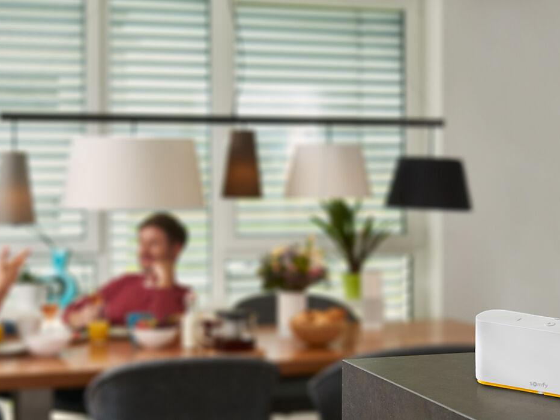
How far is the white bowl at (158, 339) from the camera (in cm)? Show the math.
Endpoints: (131, 337), (178, 337)
Real size ≈ 12.6 cm
Size in pixels = 178 − 131 = 47 px
Focal length ≈ 950 px
Distance = focal length × real size ÷ size in pixels = 950 × 12.6 ÷ 47 = 254.7 cm
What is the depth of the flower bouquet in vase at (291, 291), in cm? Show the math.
Endpoints: (263, 256), (292, 337)
Real size ≈ 24.9 cm
Size in pixels = √((292 − 263)² + (337 − 256)²) = 86 px
Distance = focal length × real size ÷ size in pixels = 950 × 24.9 ÷ 86 = 275.1 cm
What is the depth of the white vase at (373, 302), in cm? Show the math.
Endpoints: (372, 270), (372, 326)
Real size ≈ 17.4 cm
Size in pixels = 326 − 270 = 56 px
Distance = focal length × real size ÷ size in pixels = 950 × 17.4 ÷ 56 = 295.2 cm
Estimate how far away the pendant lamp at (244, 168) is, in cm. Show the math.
Endpoints: (242, 129), (241, 198)
Real size ≈ 20.1 cm
Size in pixels = √((242 − 241)² + (198 − 129)²) = 69 px
Distance = focal length × real size ÷ size in pixels = 950 × 20.1 ÷ 69 = 276.7 cm
